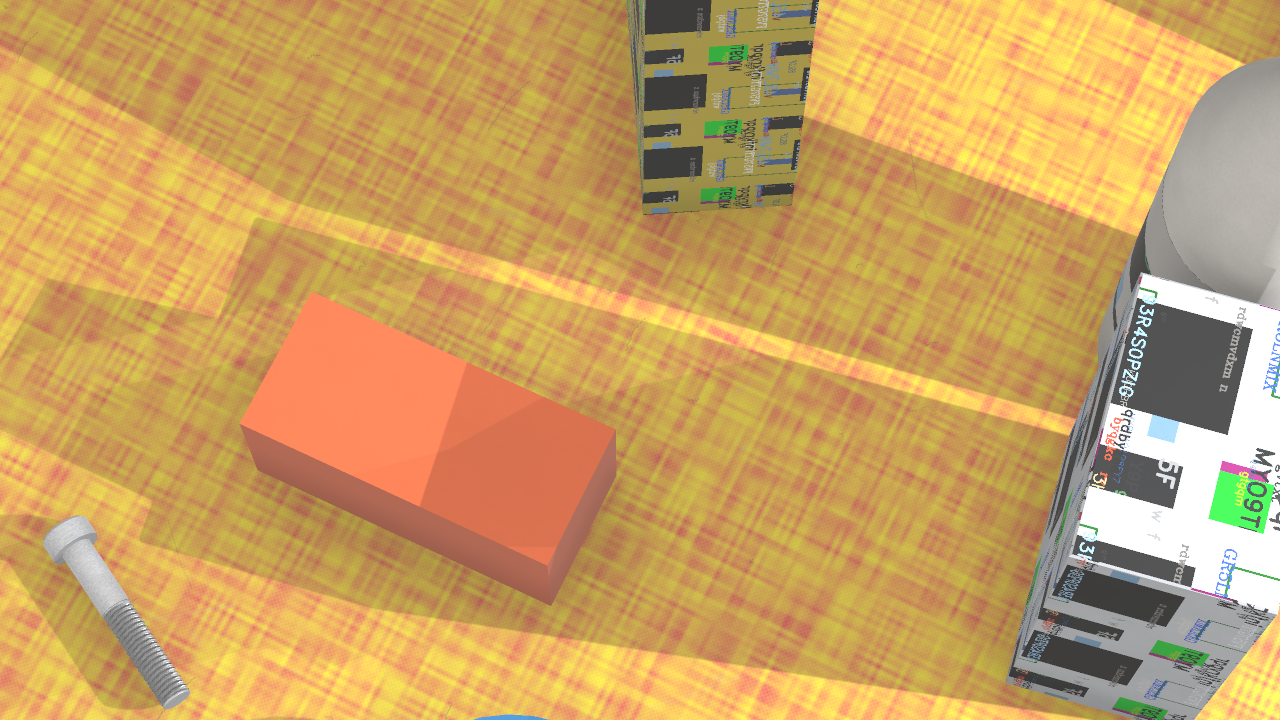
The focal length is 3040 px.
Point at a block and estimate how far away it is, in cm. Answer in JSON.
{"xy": [431, 447], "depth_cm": 108.6}
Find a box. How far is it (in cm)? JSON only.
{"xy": [1162, 512], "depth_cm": 95.8}
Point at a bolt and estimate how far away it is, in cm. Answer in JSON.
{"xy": [115, 607], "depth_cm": 110.9}
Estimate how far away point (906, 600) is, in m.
1.126
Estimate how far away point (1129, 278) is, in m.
1.084
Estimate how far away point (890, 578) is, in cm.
112.8
